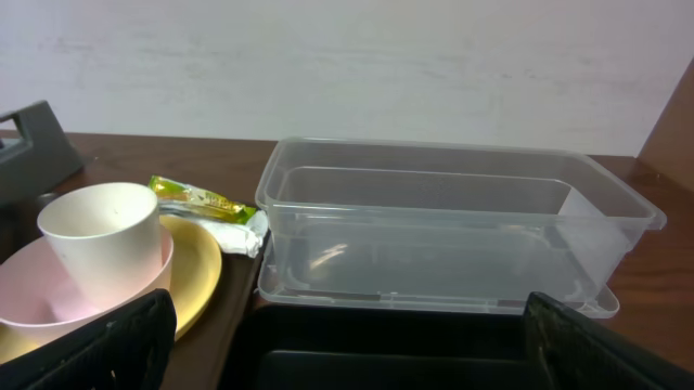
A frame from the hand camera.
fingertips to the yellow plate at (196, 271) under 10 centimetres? no
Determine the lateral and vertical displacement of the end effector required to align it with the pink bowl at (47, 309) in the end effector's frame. 23.4 centimetres to the left, then 12.5 centimetres down
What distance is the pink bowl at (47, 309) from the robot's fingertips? 29.9 centimetres
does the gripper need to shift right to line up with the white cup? no
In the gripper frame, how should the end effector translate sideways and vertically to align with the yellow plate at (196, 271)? 13.2 centimetres to the left, then 12.2 centimetres down
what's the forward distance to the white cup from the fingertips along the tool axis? 17.1 centimetres
